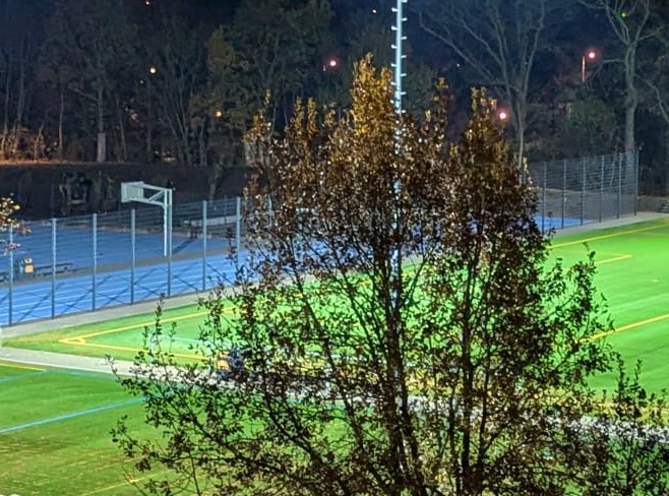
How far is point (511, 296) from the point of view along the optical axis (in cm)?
1350

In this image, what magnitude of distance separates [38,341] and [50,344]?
64cm

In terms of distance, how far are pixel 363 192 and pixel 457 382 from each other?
1868 mm

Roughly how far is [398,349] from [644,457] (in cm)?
237

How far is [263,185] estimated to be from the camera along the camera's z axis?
588 inches

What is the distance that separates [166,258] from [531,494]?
4438cm

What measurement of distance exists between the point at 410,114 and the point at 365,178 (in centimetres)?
83

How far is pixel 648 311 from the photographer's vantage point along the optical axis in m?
46.5

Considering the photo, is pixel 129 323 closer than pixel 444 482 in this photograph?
No

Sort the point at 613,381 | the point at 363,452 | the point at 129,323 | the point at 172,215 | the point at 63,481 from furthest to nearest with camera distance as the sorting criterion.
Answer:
the point at 172,215 → the point at 129,323 → the point at 613,381 → the point at 63,481 → the point at 363,452

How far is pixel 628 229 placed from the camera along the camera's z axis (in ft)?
232

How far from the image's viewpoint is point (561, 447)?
13260 mm

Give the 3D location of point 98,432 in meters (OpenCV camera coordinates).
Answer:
(-4.89, 3.82, 32.77)

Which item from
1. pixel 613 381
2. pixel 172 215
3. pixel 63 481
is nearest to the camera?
pixel 63 481

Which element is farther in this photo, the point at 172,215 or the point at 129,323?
the point at 172,215

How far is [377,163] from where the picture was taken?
1406 cm

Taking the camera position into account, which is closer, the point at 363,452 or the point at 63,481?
the point at 363,452

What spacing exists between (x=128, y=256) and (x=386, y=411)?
1949 inches

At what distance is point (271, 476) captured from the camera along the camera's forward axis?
13839 mm

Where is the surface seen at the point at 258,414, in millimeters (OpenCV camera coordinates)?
(-678, 1490, 14161)

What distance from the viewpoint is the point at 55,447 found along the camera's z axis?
31.4m

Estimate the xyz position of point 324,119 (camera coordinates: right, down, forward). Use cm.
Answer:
(-9, -122, 1491)

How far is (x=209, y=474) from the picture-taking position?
14291 mm
